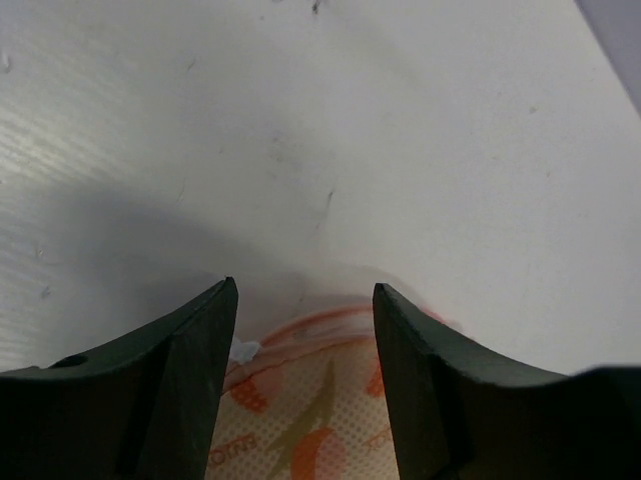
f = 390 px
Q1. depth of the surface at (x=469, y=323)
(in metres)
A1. Around 0.292 metres.

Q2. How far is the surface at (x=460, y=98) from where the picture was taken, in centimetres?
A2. Around 27.0 centimetres.

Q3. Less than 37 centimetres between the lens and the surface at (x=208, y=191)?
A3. Yep.

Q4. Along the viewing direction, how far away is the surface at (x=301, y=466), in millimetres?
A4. Around 192 millimetres.

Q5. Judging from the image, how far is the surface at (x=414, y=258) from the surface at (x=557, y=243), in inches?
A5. Around 7.3 inches.

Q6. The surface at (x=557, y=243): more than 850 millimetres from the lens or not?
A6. Nope.

